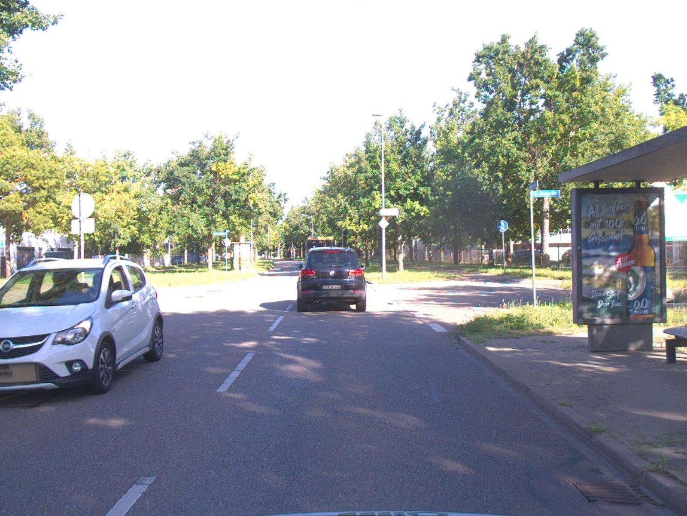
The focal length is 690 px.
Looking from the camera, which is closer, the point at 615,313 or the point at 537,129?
the point at 615,313

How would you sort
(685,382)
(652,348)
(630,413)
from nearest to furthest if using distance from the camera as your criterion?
(630,413), (685,382), (652,348)

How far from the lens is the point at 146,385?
28.1 ft

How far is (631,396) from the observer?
7140 mm

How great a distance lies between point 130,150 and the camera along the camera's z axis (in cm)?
6692

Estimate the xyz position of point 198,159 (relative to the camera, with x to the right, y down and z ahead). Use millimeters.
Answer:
(-10138, -6548, 48578)

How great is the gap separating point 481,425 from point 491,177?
32942 mm

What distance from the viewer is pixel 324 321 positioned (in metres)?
15.7

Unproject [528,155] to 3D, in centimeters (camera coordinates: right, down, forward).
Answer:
(1004, -529, 3739)

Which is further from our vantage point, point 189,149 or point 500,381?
point 189,149

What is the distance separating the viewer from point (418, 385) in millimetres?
8329

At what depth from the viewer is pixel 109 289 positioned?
11009 millimetres

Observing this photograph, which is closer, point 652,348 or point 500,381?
point 500,381

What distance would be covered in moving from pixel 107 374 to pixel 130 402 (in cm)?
76

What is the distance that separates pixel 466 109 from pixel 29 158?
3922 cm

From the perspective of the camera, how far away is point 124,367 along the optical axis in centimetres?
855

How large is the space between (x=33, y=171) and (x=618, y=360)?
114 ft

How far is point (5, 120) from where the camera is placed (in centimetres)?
4131

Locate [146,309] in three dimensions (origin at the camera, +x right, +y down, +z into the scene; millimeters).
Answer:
(-2745, 686, 9721)

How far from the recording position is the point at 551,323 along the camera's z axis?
13.3 metres

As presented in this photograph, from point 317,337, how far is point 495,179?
27444 millimetres

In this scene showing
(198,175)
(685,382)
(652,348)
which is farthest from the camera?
(198,175)

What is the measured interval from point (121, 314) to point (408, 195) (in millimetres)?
37620
